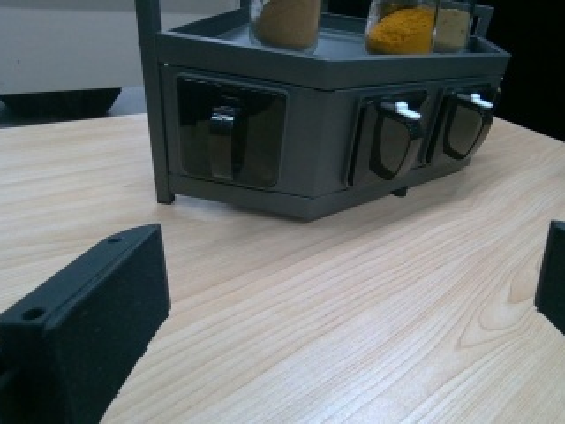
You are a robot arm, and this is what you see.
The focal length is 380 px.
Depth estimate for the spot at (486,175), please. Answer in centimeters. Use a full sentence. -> The z-distance from the camera to the spot at (486,175) is 53.1cm.
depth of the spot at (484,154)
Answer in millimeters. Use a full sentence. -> The z-distance from the camera to the spot at (484,154) is 603mm.
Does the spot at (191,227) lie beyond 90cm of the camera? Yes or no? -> no
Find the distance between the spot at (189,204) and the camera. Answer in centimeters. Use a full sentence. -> From the lens, the spot at (189,204) is about 40.3cm away.
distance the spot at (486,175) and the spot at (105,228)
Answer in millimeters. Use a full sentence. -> Between the spot at (486,175) and the spot at (105,228), the distance is 489mm.
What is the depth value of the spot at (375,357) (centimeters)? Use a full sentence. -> Relative to the camera, the spot at (375,357) sits at a depth of 25.6cm.
